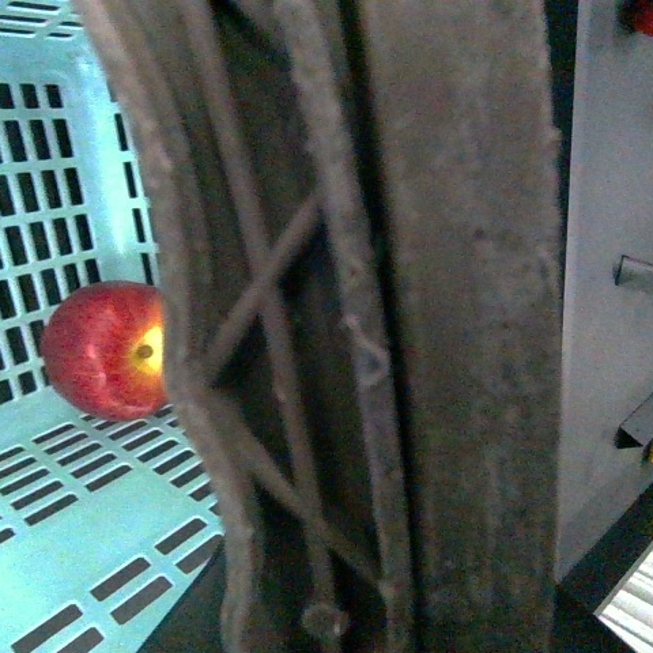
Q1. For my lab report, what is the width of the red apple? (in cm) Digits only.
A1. 5.4

